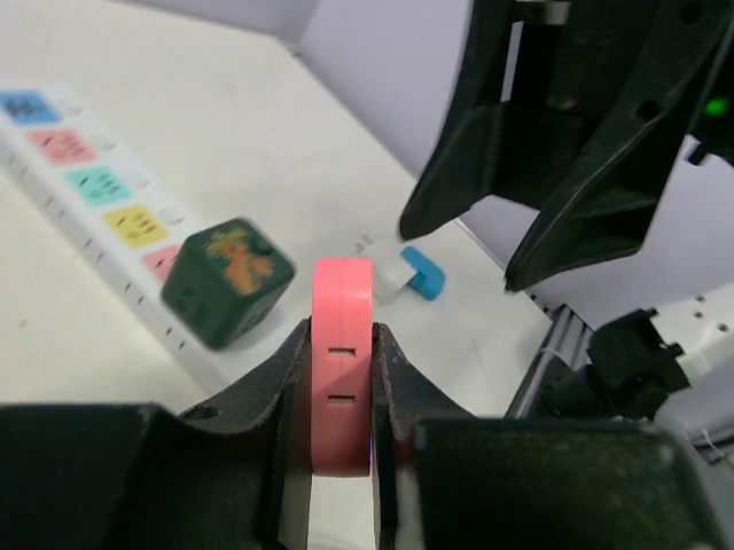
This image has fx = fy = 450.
the dark green cube charger at (x=226, y=281) z-depth: 0.26 m
the pink plug adapter at (x=342, y=367) depth (from camera): 0.10 m
point (x=574, y=104) depth (from camera): 0.20 m
3D distance between the pink plug adapter at (x=342, y=367) and the dark green cube charger at (x=226, y=281): 0.17 m
point (x=196, y=206) camera distance: 0.41 m
